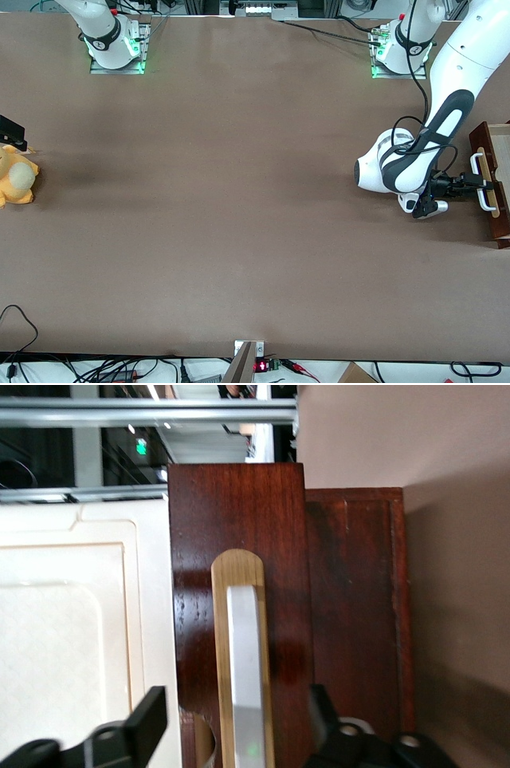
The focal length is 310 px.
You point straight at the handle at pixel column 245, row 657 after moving 0.006 meters right and 0.017 meters up.
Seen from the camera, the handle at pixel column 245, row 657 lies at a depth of 0.151 meters.
